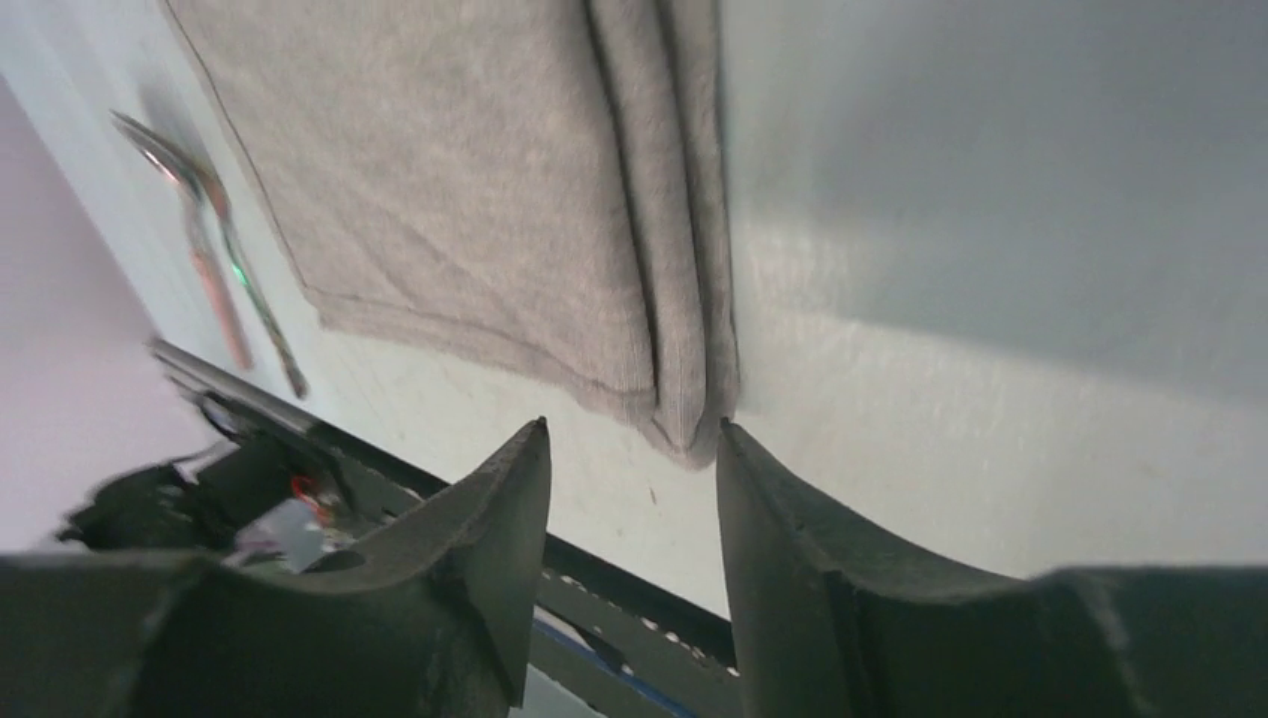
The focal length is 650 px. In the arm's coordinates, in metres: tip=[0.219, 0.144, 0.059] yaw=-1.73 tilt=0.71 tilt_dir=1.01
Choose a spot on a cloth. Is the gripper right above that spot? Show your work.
Cloth: pixel (477, 135)
Going straight down, the gripper lands at: (744, 336)
Gap right in the picture ≈ -0.091 m
Gap up in the picture ≈ 0.040 m
Picture right, in the arm's axes = (cos(yaw), sin(yaw)) = (cos(-1.73), sin(-1.73)) = (-0.159, -0.987)
Picture up, in the arm's axes = (-sin(yaw), cos(yaw)) = (0.987, -0.159)
Move = gap right × picture right + gap up × picture up = -0.091 × (-0.159, -0.987) + 0.040 × (0.987, -0.159) = (0.054, 0.083) m
New position = tip + move = (0.219, 0.144) + (0.054, 0.083) = (0.273, 0.227) m
Distance to move = √(0.054² + 0.083²) = 0.099 m
Lined up (within 0.02 m)? 0.099 ≥ 0.02, so no
